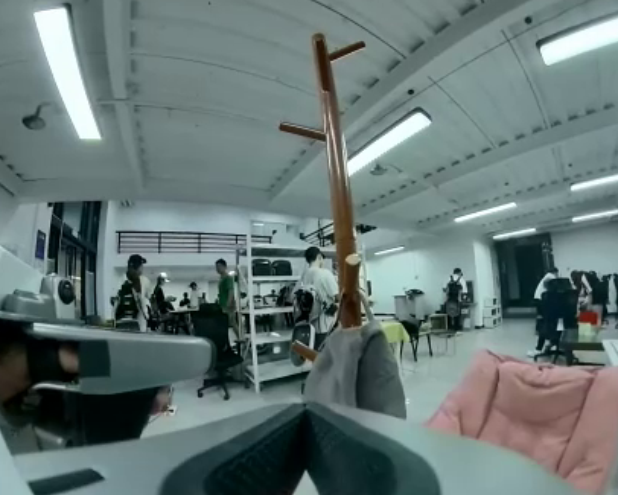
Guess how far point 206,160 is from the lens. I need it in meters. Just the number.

2.628

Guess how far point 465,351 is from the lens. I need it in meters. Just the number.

3.139

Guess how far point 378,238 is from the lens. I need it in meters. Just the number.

5.086

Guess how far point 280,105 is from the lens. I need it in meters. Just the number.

1.973

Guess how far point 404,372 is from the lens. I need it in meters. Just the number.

2.677

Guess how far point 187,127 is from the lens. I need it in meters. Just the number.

2.038

